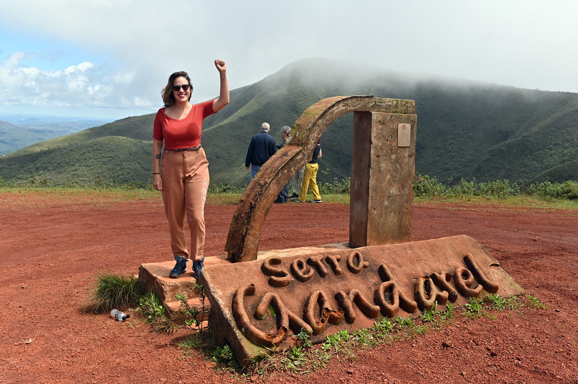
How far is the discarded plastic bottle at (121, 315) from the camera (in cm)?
385.9
